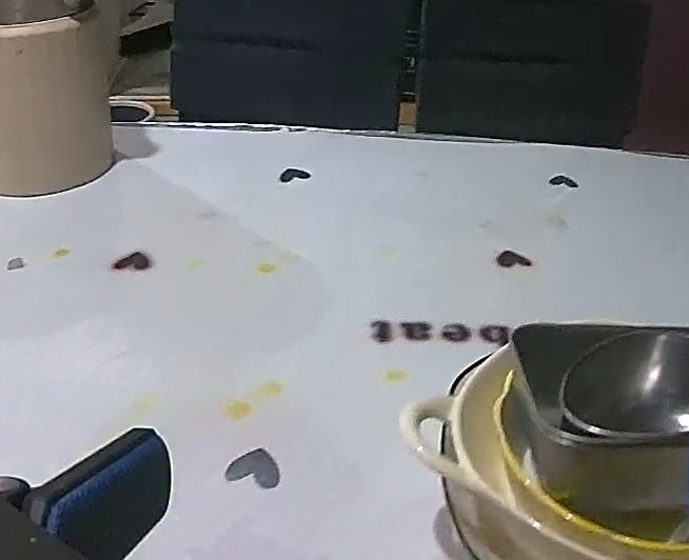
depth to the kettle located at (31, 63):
0.606 metres
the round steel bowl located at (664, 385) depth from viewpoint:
0.355 metres
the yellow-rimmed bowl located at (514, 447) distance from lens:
0.343 metres
